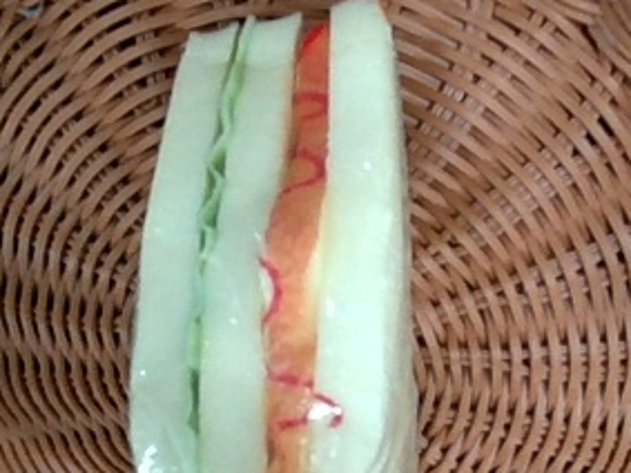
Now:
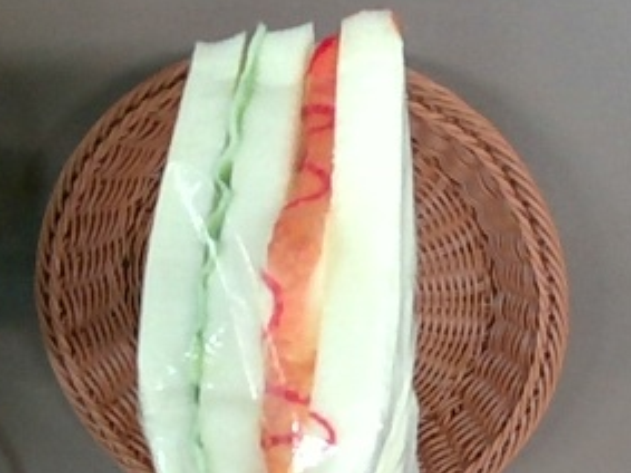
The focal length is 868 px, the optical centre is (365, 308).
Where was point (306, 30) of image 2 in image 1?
moved
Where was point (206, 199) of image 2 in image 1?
moved
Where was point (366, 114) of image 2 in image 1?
moved
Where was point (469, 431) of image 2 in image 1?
out of view
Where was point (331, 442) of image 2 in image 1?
moved
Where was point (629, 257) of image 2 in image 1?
out of view
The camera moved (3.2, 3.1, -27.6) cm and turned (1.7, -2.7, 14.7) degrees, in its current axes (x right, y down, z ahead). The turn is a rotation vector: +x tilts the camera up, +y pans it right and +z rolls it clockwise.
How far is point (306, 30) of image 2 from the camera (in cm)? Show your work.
Match in image 1: it moved, so can't triangulate
Depth ≈ 18.2 cm
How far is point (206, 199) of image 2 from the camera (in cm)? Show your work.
Match in image 1: it moved, so can't triangulate
Depth ≈ 15.8 cm
